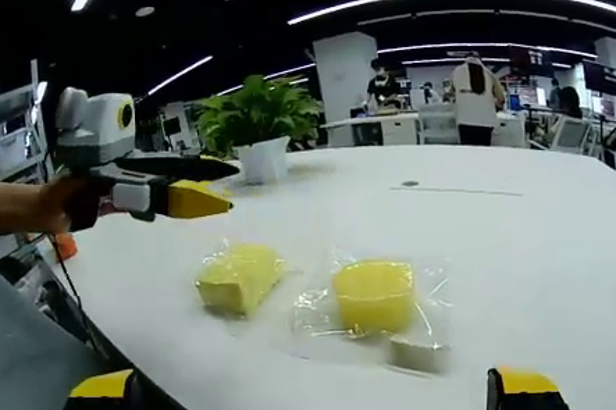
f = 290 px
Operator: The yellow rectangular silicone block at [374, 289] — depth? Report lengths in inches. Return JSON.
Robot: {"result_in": 9.7}
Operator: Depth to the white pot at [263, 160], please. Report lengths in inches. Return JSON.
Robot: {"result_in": 32.1}
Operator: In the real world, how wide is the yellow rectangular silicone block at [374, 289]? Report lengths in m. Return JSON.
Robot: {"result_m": 0.065}
